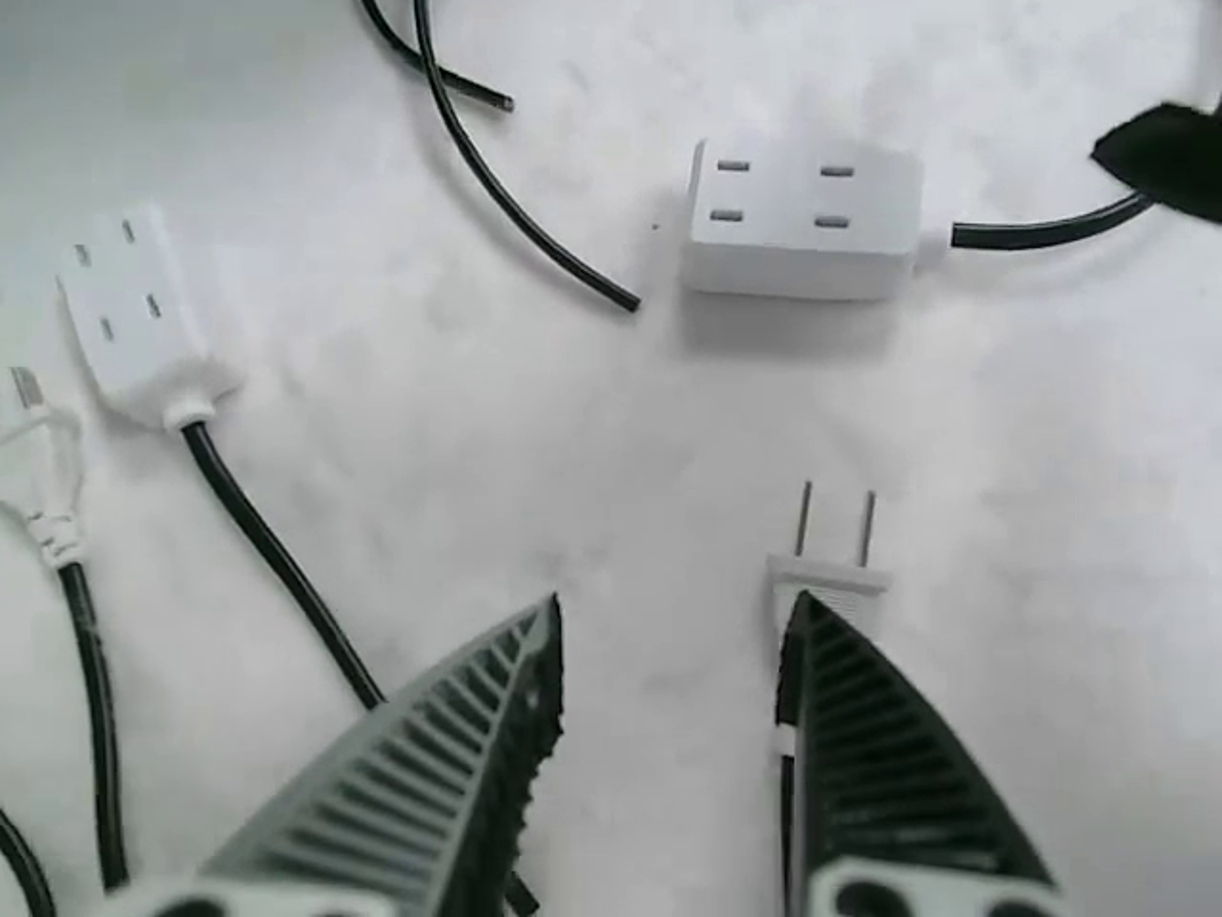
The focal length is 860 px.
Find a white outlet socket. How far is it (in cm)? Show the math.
Location: (802, 218)
Endpoints: (690, 214), (920, 223)
Size in pixels = √((920 − 690)² + (223 − 214)²) = 230 px
Real size ≈ 4.7 cm
Depth = focal length × real size ÷ size in pixels = 860 × 4.7 ÷ 230 = 17.6 cm
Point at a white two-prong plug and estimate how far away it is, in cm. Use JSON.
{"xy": [829, 572], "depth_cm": 17.4}
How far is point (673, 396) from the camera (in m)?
0.186
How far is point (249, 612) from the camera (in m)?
0.186
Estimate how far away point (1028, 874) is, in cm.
8.1
